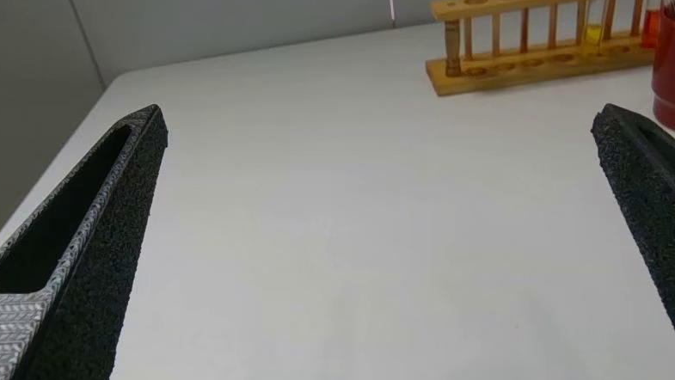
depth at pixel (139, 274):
39.4 cm
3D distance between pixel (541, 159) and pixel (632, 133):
33.0 cm
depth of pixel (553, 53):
54.3 cm
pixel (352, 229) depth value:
39.7 cm
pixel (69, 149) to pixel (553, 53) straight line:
50.1 cm
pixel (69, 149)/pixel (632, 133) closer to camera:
pixel (632, 133)
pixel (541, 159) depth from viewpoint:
42.7 cm
